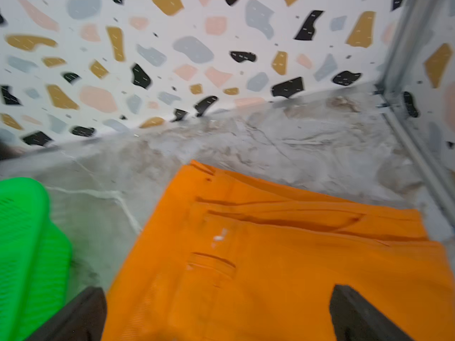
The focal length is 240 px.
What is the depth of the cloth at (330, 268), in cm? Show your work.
Physical span ≈ 33.0 cm
Opposite edges: (121, 268), (449, 268)
Span in the image = 449 - 121 = 328 px
Depth = focal length * physical span / span in the image = 240 * 33.0 / 328 = 24.1 cm
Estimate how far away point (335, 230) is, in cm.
25.0
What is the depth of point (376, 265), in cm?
22.4
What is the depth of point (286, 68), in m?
0.383
